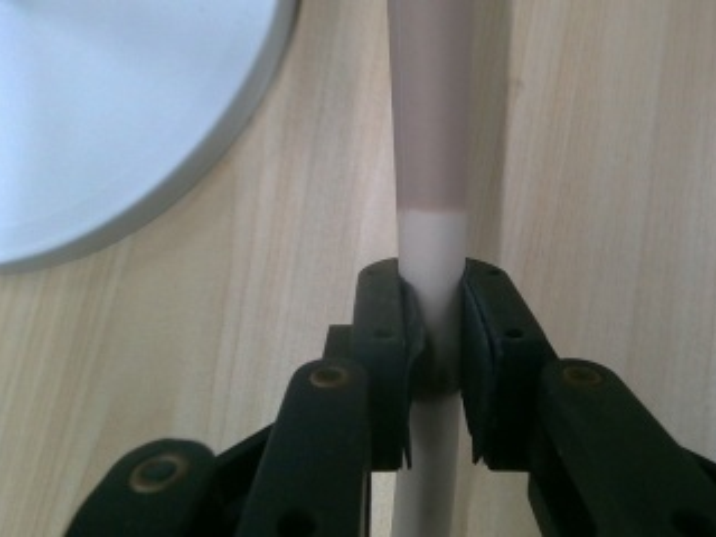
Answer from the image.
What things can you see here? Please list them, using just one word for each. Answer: gripper, rod, disc, tabletop
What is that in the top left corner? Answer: a pale, round, plate-like object
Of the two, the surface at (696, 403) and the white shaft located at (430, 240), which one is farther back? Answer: Of the surface at (696, 403) and the white shaft located at (430, 240), the one with the larger depth is the surface at (696, 403).
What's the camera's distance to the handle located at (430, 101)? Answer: Relative to the camera, the handle located at (430, 101) sits at a depth of 0.079 meters.
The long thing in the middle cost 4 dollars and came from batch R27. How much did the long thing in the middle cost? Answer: 4 dollars
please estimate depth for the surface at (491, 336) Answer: The distance between the lens and the surface at (491, 336) is 0.076 meters.
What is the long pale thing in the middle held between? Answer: the two black gripper jaws
